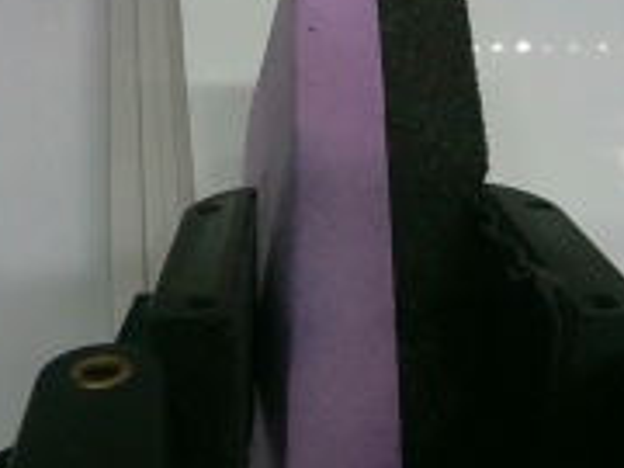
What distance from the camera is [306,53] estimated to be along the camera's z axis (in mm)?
104

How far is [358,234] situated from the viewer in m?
0.092

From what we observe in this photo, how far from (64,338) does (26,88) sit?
6.6 centimetres

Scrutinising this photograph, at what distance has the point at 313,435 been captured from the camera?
0.078 meters

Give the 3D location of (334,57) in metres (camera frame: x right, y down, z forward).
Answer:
(0.003, -0.025, 0.105)

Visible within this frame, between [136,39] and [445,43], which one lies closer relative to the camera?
[445,43]

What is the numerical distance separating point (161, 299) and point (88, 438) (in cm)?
1.8

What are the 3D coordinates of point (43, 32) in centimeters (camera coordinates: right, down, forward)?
(-6.7, -5.1, 18.7)

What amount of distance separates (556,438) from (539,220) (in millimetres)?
27

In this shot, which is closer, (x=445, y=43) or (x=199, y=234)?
(x=199, y=234)

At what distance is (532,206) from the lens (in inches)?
3.75

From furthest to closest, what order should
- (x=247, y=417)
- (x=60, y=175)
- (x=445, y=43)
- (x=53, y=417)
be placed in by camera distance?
(x=60, y=175)
(x=445, y=43)
(x=247, y=417)
(x=53, y=417)

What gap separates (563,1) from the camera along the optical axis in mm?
193

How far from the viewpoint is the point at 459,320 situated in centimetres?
8.9

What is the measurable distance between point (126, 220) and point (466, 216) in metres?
0.080

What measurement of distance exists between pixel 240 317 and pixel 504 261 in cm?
3.0

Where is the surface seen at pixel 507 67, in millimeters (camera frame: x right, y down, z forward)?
(47, -40, 181)

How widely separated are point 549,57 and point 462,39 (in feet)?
0.253

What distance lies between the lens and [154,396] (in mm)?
68

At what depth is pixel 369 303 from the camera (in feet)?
0.287

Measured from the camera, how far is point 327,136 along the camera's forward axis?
0.097 meters

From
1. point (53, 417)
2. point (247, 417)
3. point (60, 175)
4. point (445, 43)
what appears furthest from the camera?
point (60, 175)

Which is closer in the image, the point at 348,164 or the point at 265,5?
the point at 348,164
